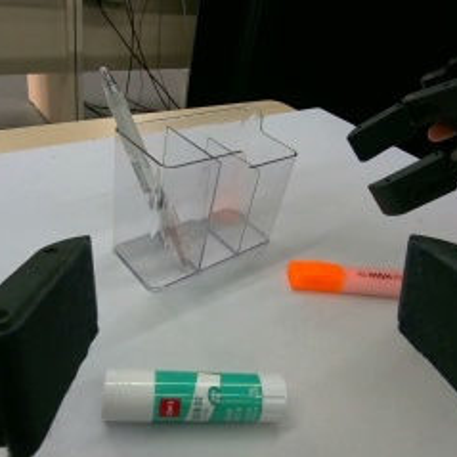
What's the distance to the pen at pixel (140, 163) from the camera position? About 25.7 cm from the camera.
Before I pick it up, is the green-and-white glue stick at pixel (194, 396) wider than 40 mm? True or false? false
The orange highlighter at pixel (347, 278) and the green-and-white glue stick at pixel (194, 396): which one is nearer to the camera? It's the green-and-white glue stick.
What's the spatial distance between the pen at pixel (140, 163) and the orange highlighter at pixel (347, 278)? approx 18.2 cm
